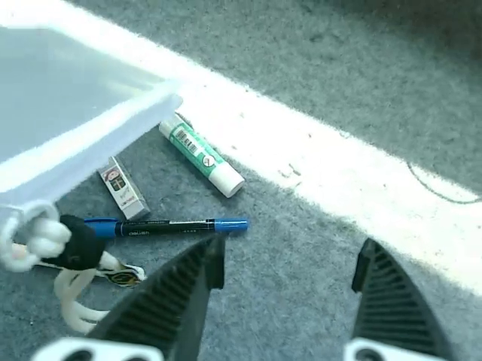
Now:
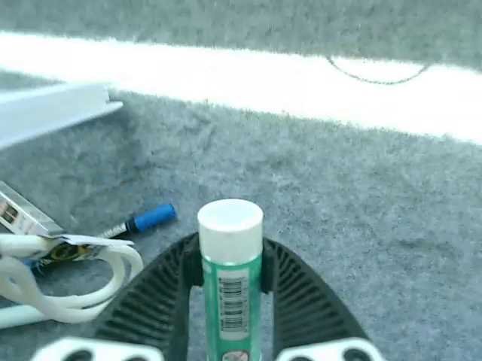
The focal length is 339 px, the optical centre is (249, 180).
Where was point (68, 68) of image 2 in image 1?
[203, 91]
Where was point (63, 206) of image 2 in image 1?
[158, 194]
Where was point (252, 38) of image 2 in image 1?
[353, 125]
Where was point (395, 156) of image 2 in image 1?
[439, 258]
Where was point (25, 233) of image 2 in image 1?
[124, 203]
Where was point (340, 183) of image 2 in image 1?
hidden
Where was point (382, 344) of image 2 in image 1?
out of view
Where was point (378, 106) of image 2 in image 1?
[436, 214]
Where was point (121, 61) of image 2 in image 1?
[247, 102]
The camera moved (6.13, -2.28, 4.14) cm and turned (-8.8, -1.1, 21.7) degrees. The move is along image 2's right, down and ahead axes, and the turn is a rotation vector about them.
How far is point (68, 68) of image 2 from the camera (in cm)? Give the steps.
In image 1: (203, 91)
Lens distortion: small
Corrected for the turn = (203, 91) rotated by (8.8, 1.1, -21.7) degrees = (166, 58)
Shift in x = 166 − 68 = 98 px
Pixels from centre = 166 − 249 = -83 px
Depth = (focal length × move right − pixels from centre × move ahead) / shift = (339 × 6.13 − (-83) × 4.14) / 98 = (2078.07 − (-343.62)) / 98 = 2421.69 / 98 = 24.7 cm
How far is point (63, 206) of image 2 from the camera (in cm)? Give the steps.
In image 1: (158, 194)
Lens distortion: small
Corrected for the turn = (158, 194) rotated by (8.8, 1.1, -21.7) degrees = (167, 174)
Shift in x = 167 − 63 = 104 px
Pixels from centre = 167 − 249 = -82 px
Depth = (focal length × move right − pixels from centre × move ahead) / shift = (339 × 6.13 − (-82) × 4.14) / 104 = (2078.07 − (-339.48)) / 104 = 2417.55 / 104 = 23.2 cm
